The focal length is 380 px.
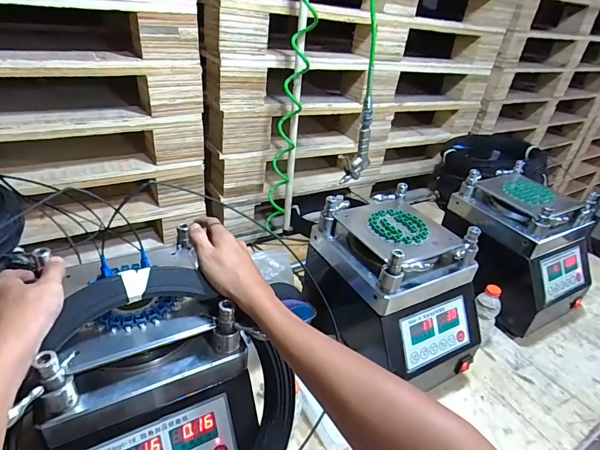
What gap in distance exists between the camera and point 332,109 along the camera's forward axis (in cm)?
105.1

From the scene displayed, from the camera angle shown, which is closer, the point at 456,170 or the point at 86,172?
the point at 86,172

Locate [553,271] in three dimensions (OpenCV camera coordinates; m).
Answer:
(0.547, 0.100, 0.811)

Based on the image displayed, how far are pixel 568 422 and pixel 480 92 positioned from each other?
1083 millimetres

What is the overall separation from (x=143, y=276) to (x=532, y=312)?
784mm

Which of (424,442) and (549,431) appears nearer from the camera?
(424,442)

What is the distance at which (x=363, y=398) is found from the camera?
307mm

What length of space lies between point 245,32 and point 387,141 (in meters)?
0.61

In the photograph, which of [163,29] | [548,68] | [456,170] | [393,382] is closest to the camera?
[393,382]

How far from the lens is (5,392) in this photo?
0.28 meters

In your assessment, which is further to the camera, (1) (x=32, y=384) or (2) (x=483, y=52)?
(2) (x=483, y=52)

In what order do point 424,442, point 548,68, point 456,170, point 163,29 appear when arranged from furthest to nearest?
point 548,68 → point 456,170 → point 163,29 → point 424,442

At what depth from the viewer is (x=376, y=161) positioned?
51.75 inches

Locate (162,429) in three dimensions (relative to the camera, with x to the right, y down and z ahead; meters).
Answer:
(-0.155, 0.230, 0.424)

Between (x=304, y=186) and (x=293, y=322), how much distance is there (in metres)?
0.81

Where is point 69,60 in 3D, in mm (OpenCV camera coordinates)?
(-453, -322, 740)

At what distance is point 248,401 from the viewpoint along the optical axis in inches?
18.77

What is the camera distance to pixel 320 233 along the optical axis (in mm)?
698

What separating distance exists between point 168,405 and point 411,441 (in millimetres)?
284

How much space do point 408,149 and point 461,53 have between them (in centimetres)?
36.7

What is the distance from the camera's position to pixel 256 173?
105.4 cm

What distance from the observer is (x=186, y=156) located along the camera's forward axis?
0.94 m

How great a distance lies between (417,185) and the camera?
1.57 m
